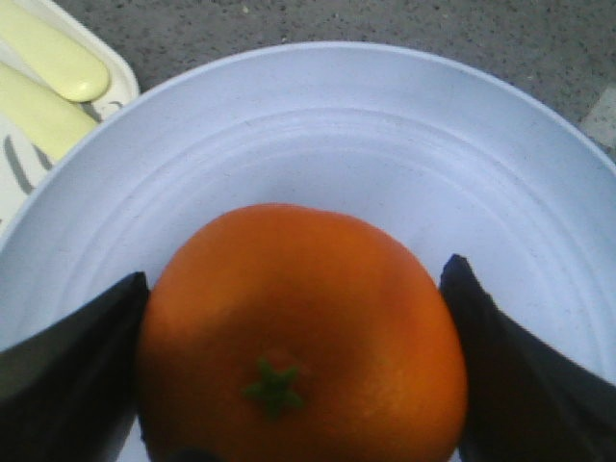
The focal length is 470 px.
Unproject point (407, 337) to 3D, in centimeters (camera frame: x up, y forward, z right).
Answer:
(-2.2, 8.3, 1.7)

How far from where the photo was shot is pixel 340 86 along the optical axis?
179 millimetres

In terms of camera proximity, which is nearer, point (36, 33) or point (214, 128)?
point (214, 128)

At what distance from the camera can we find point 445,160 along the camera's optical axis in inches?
7.09

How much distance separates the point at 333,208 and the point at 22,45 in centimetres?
15.3

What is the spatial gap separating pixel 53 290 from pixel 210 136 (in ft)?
0.245

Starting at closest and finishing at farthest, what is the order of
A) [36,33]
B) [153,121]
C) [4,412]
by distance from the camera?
[4,412] → [153,121] → [36,33]

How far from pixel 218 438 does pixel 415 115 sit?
13.8cm

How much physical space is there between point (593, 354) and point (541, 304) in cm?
2.1

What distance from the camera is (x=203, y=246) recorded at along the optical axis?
0.301 ft

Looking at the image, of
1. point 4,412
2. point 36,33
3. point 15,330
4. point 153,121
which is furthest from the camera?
point 36,33

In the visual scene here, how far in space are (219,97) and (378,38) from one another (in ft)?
0.276

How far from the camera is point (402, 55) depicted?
172 mm

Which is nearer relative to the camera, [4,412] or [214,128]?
[4,412]

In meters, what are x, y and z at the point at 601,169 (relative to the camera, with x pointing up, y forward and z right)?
(0.013, 0.158, 0.097)

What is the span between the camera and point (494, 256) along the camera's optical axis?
17.1cm

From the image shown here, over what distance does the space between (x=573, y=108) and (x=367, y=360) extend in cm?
17.2

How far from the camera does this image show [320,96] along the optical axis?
181 millimetres

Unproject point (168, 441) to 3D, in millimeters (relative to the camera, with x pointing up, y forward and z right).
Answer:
(-39, 81, -24)

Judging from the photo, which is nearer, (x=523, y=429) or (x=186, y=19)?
(x=523, y=429)

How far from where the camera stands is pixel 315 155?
0.183 meters

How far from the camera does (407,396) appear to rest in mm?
78

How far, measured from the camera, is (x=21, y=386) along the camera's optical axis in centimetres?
6.5
